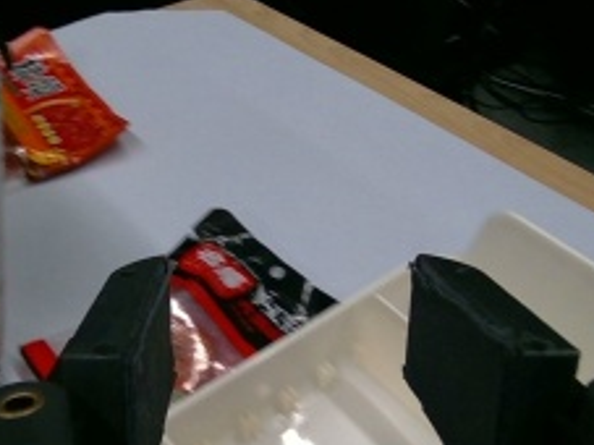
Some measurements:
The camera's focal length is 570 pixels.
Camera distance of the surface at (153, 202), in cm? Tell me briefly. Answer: From the lens, the surface at (153, 202) is about 39.7 cm away.
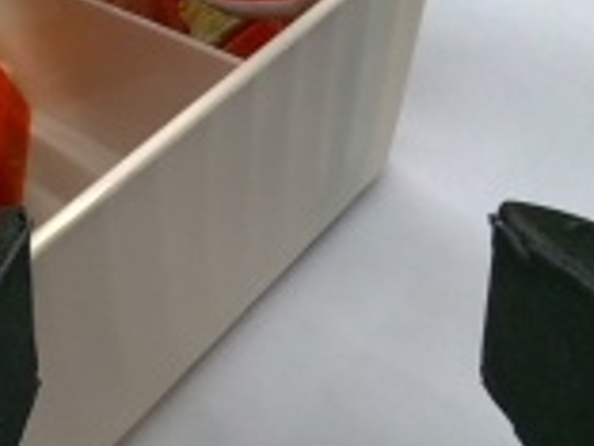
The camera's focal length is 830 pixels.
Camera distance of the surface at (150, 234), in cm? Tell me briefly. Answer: From the lens, the surface at (150, 234) is about 15.2 cm away.
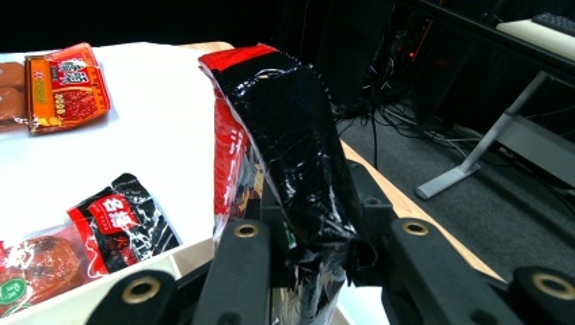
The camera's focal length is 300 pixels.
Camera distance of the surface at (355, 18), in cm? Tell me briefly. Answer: From the lens, the surface at (355, 18) is about 141.2 cm away.
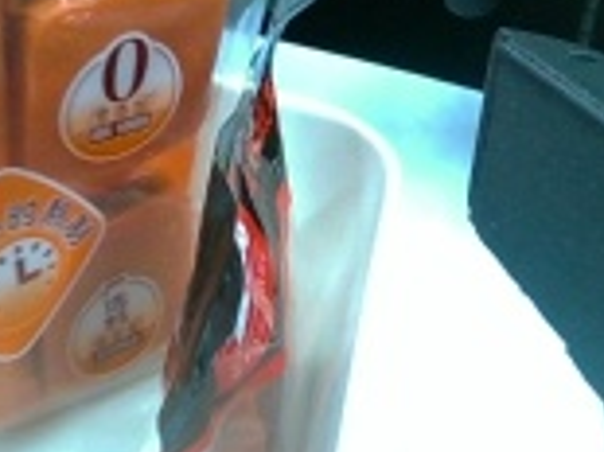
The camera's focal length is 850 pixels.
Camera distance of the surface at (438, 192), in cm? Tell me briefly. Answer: From the lens, the surface at (438, 192) is about 39.7 cm away.
